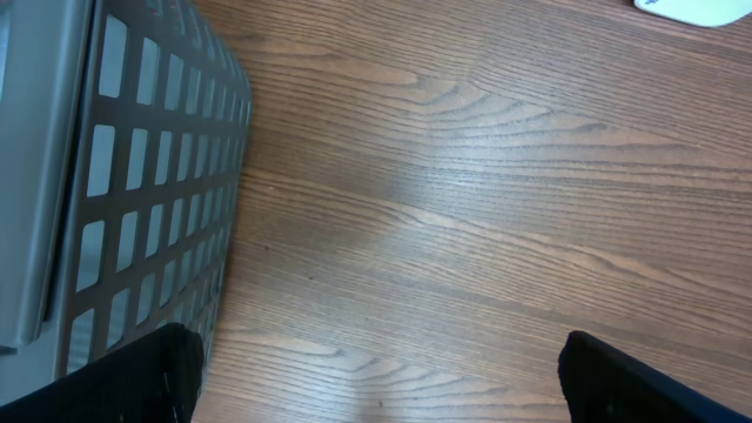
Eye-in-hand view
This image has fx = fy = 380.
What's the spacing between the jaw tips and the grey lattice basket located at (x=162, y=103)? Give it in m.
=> 0.148
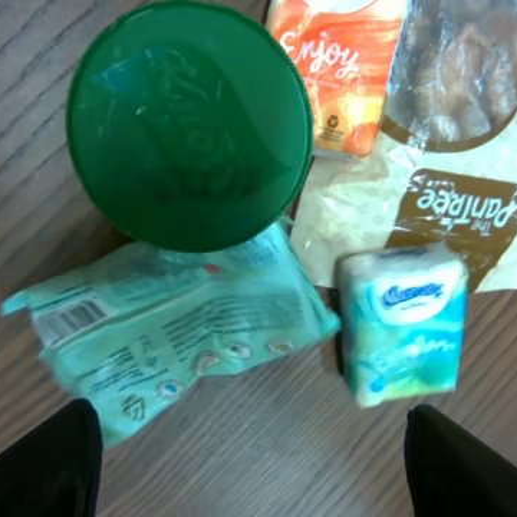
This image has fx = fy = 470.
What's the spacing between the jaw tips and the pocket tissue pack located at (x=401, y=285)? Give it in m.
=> 0.123
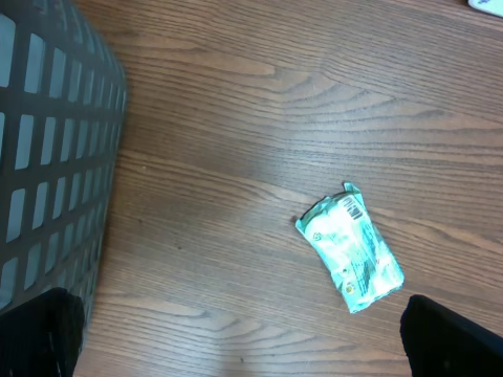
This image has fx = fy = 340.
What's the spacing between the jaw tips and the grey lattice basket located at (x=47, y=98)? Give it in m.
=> 0.147
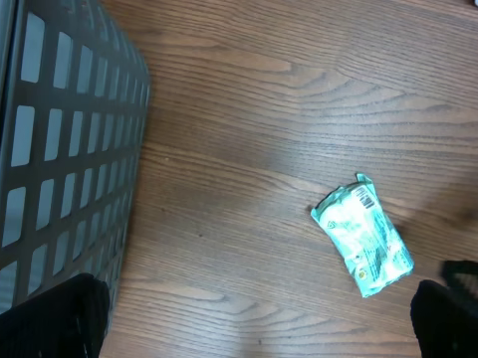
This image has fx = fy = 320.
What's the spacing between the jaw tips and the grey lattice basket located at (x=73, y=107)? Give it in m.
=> 0.144
